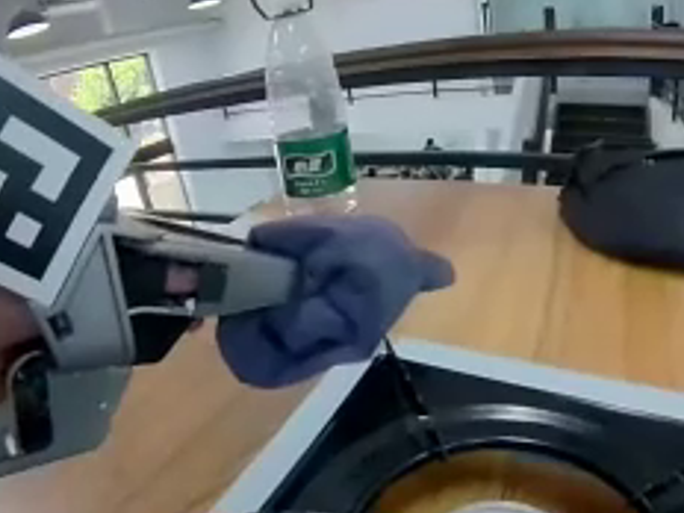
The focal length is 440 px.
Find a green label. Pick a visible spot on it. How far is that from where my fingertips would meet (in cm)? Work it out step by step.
Where the fingertips would meet: at (258, 501), depth ≈ 10.7 cm
Green label: at (316, 166), depth ≈ 49.9 cm
Ahead = object depth - fingertip depth = 49.9 - 10.7 = 39.2 cm
Right of the fingertips ≈ 4.2 cm
Down from the fingertips ≈ -19.7 cm
Straight-line distance = √(ahead² + right² + down²) = √(39.2² + 4.2² + (-19.7)²) = 44.1 cm
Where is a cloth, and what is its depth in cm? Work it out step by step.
Location: (361, 272)
Edges: (304, 216), (352, 358)
Apparent size = √((352 - 304)² + (358 - 216)²) = 150 px
Real size ≈ 8.8 cm
Depth = focal length · real size / apparent size = 440 · 8.8 / 150 = 25.8 cm
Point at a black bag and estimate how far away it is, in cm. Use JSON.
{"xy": [629, 213], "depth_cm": 41.3}
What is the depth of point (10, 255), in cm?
12.6
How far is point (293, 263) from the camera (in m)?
0.238
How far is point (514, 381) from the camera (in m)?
0.222
